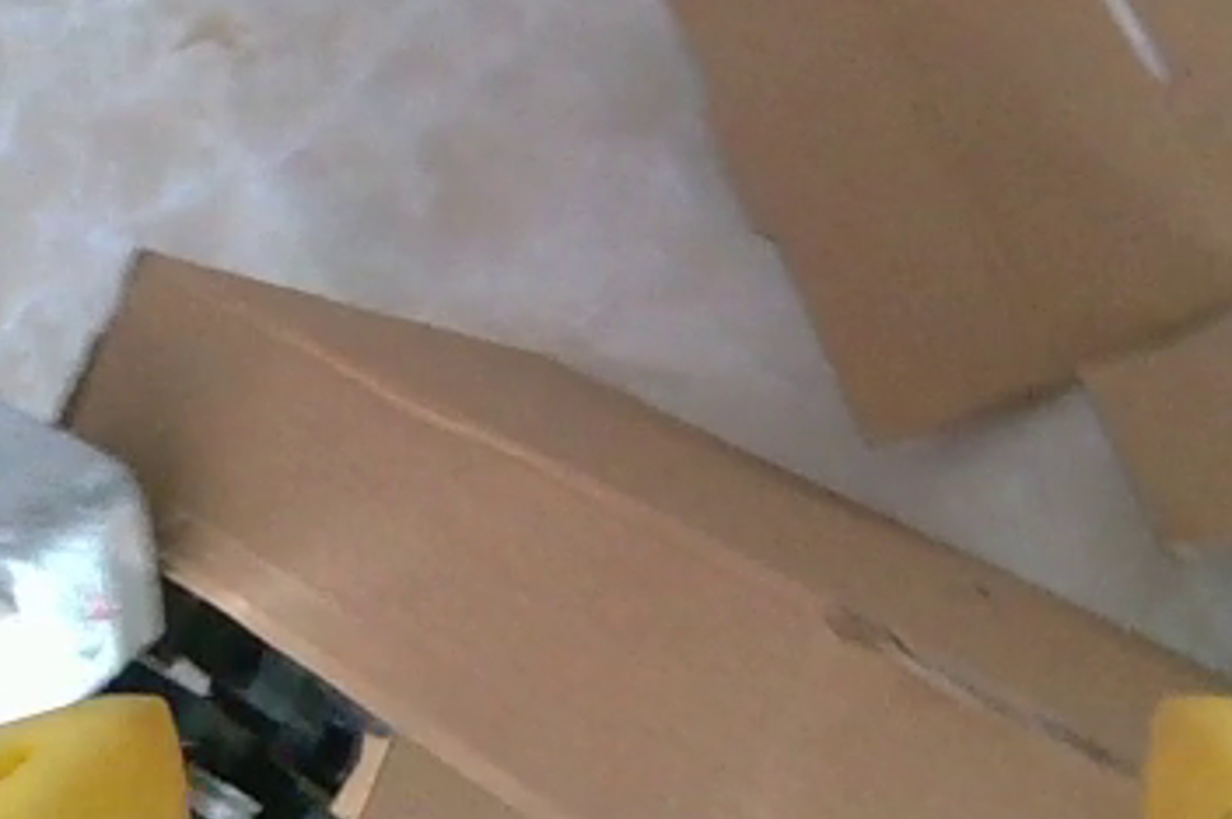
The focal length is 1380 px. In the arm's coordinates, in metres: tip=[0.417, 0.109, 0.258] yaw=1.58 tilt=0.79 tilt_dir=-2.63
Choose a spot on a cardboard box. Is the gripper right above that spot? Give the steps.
Cardboard box: at (852, 754)
Where the gripper would land: (1031, 646)
Error right in the picture ~ -0.019 m
Error up in the picture ~ -0.012 m
Picture right, in the arm's axes = (cos(yaw), sin(yaw)) = (cos(1.58), sin(1.58)) = (-0.009, 1.000)
Picture up, in the arm's axes = (-sin(yaw), cos(yaw)) = (-1.000, -0.009)
Move = error right * picture right + error up * picture up = -0.019 * (-0.009, 1.000) + (-0.012) * (-1.000, -0.009) = (0.012, -0.019) m
Target = tip + move = (0.417, 0.109) + (0.012, -0.019) = (0.429, 0.090) m
Distance to move = sqrt(0.012**2 + (-0.019)**2) = 0.022 m
Lined up (within 0.02 m)? 0.022 >= 0.02, so no
